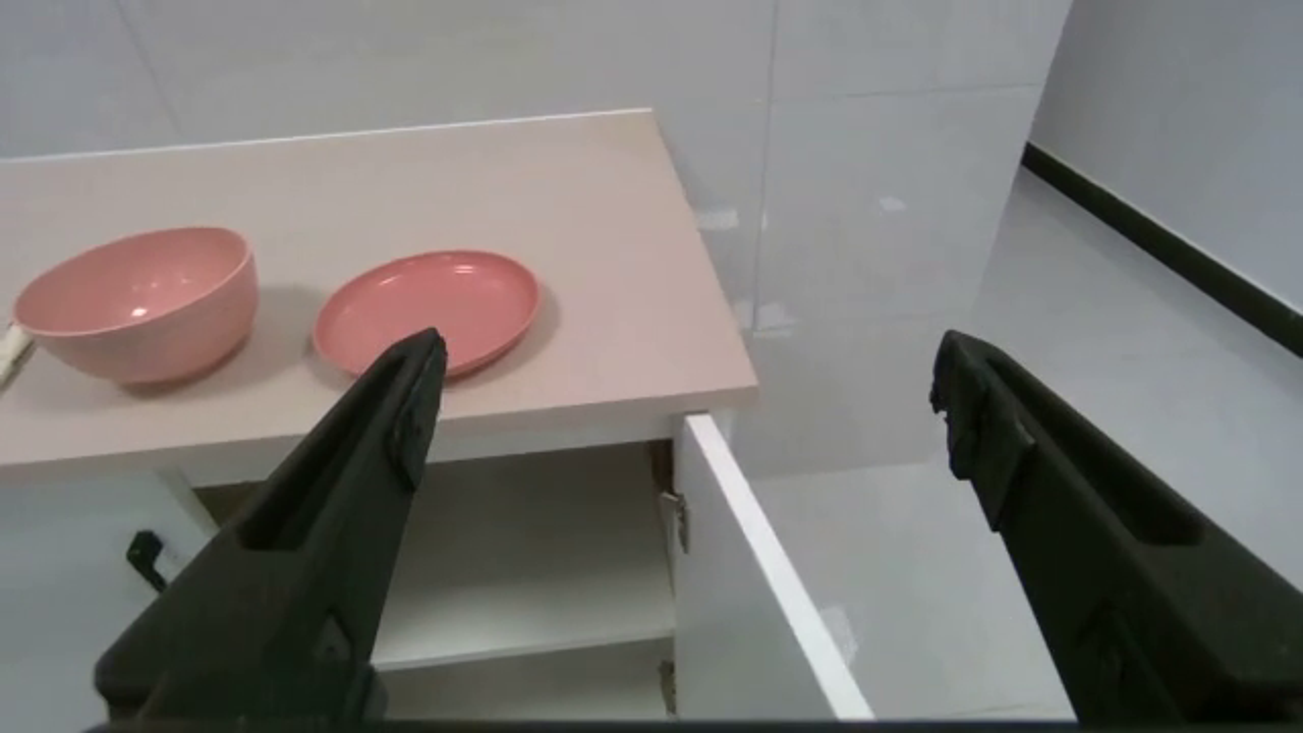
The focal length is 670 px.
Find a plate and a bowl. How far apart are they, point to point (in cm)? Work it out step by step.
Plate: at (463, 292), depth: about 53.5 cm
Bowl: at (147, 296), depth: about 50.5 cm
Difference across the image: about 23.3 cm
Depth difference = 53.5 - 50.5 = 3.0 cm
Total distance = sqrt(difference across the image^2 + depth difference^2) = sqrt(23.3^2 + 3.0^2) = 23.5 cm
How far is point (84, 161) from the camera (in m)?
0.839
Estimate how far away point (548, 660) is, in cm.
92.0
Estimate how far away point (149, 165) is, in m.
0.816
